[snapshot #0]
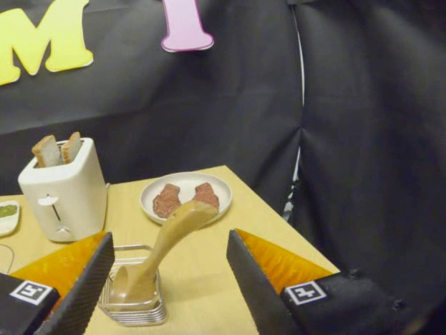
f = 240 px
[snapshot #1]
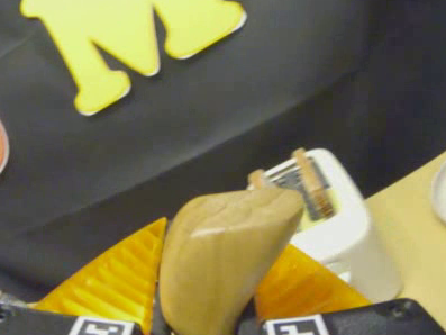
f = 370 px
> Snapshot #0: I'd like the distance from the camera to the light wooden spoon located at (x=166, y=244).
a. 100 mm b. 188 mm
b
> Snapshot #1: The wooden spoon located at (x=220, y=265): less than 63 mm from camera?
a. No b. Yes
a
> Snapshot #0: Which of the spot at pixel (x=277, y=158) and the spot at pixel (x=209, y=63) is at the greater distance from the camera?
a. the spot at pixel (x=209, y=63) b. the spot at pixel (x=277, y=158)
b
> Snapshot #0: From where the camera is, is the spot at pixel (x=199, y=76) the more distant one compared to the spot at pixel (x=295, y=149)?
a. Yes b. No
b
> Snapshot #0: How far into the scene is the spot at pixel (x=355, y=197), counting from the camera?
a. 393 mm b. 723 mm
b
